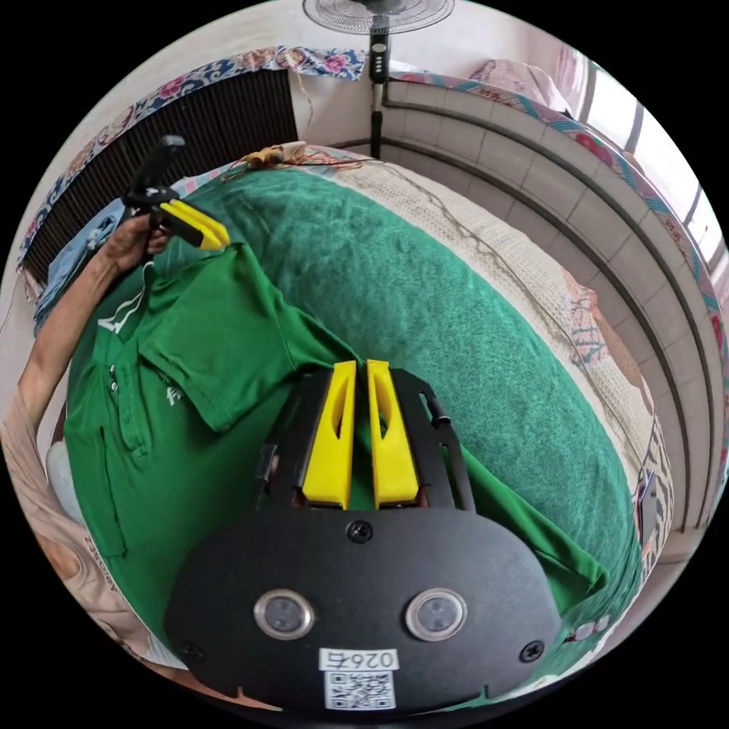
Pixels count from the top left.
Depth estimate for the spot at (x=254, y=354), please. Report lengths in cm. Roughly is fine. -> 19 cm
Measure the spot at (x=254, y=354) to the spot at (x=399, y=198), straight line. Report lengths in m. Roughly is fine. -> 0.38 m
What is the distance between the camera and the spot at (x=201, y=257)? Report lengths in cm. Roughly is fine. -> 28 cm
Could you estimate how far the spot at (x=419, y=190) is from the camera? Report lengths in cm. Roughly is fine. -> 34 cm
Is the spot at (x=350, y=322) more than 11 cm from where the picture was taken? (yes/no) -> yes
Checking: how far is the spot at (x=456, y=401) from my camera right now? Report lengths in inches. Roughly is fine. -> 7 in
